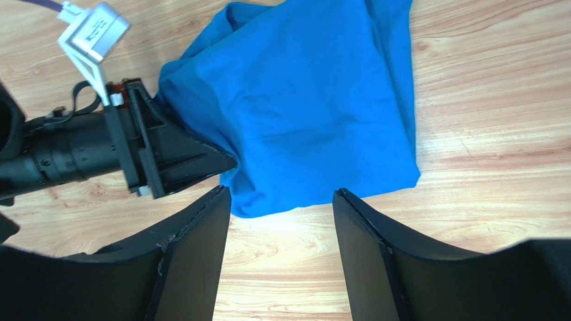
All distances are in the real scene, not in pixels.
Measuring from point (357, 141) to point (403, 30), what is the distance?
105mm

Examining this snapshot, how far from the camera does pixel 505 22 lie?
0.815 ft

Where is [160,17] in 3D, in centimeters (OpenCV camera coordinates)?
(-13.4, -15.4, 31.5)

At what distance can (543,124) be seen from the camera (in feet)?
0.867

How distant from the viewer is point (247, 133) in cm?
30.8

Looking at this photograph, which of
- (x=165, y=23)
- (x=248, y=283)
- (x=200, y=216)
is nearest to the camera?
(x=200, y=216)

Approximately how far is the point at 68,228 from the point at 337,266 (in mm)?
411

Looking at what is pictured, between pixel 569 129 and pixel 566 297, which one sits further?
pixel 569 129

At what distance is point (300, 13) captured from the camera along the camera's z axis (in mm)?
265

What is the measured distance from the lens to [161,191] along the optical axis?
0.848ft

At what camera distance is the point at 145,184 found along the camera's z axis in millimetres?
257

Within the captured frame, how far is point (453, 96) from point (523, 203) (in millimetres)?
127

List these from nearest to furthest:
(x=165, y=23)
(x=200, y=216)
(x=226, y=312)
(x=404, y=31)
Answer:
1. (x=200, y=216)
2. (x=404, y=31)
3. (x=165, y=23)
4. (x=226, y=312)

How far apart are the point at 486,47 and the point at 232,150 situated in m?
0.254

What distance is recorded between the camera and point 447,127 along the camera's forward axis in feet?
0.930

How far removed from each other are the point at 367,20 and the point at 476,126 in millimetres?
142

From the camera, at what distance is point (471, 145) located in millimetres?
283

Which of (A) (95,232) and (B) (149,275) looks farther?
(A) (95,232)

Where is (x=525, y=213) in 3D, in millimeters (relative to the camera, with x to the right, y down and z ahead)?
(234, 52, 291)

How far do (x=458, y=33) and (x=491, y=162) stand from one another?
0.123m

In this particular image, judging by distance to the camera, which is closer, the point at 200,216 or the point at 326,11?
the point at 200,216

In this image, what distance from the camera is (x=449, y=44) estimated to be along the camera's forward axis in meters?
0.262

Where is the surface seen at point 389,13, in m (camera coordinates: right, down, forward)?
(0.091, -0.129, 0.260)
